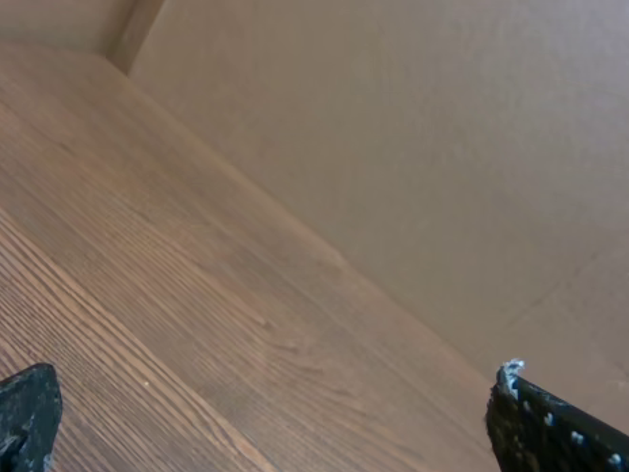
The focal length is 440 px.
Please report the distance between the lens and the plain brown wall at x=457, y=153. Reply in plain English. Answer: 0.577 meters or so.
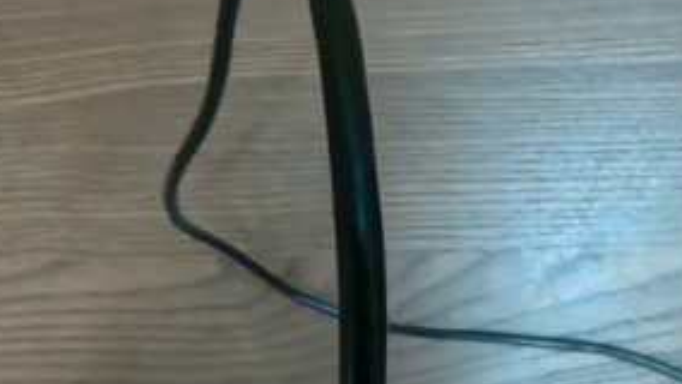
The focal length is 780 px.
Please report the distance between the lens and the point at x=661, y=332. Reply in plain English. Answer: 0.364 meters or so.
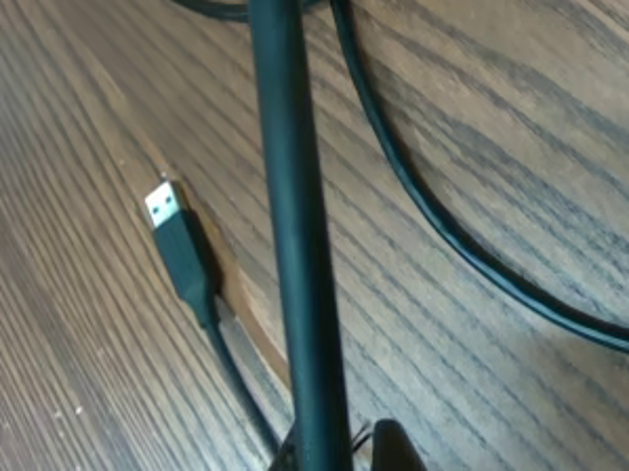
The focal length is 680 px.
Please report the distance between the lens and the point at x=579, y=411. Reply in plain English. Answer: 0.162 meters or so.
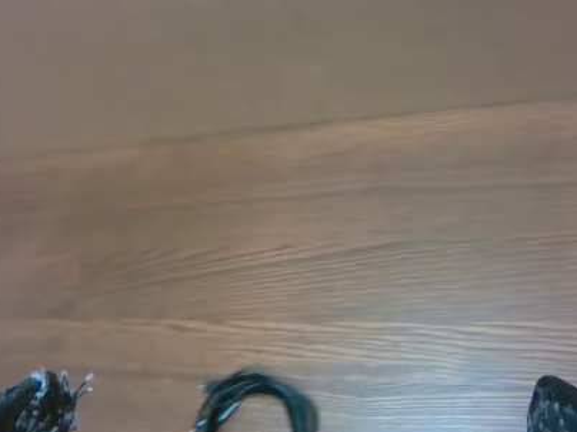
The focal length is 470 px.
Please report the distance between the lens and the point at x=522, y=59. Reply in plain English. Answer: 0.665 meters or so.
